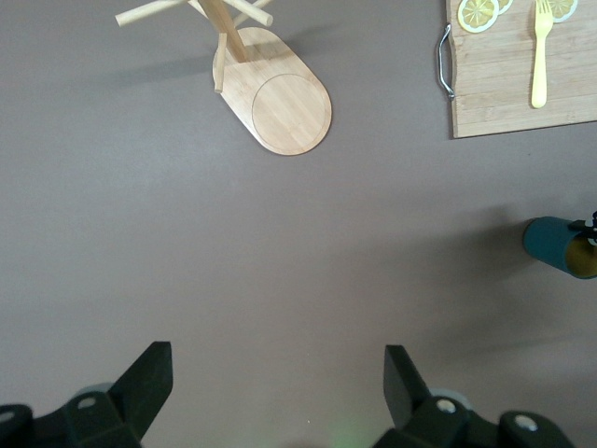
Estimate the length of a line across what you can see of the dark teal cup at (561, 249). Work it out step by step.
Physical size ≈ 6.1 cm
Edges: (554, 267), (571, 230)
Size in pixels = √((571 − 554)² + (267 − 230)²) = 41 px
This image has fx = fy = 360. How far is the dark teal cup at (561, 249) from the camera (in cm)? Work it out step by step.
Depth = focal length × physical size ÷ size in pixels = 360 × 6.1 ÷ 41 = 53.6 cm
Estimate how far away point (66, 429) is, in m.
0.097
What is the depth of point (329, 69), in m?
0.583
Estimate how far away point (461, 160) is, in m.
0.608
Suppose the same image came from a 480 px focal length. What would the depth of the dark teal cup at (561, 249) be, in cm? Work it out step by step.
Depth = focal length × physical size ÷ size in pixels = 480 × 6.1 ÷ 41 = 71.4 cm
